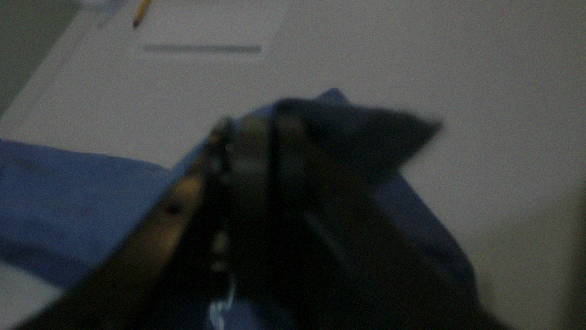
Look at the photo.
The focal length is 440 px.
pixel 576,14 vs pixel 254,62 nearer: pixel 576,14
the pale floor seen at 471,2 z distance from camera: 437 millimeters
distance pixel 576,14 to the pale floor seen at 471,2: 88 millimeters
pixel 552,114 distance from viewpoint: 352 millimeters
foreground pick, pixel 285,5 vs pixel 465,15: pixel 465,15
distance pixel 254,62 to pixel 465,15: 219 millimeters
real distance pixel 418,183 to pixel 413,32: 168 millimeters
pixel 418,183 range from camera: 360 millimeters
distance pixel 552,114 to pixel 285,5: 314 millimeters
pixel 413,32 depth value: 444 millimeters
